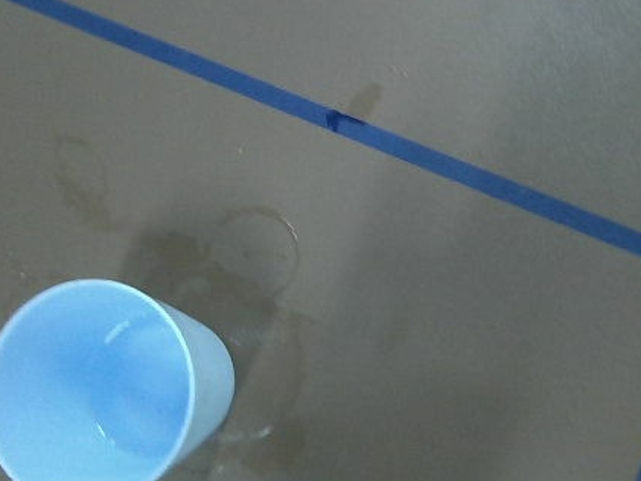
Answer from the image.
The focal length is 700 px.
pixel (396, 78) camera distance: 351 mm
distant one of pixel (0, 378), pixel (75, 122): pixel (75, 122)
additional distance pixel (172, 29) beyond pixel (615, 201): 58 mm
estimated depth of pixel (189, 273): 350 mm
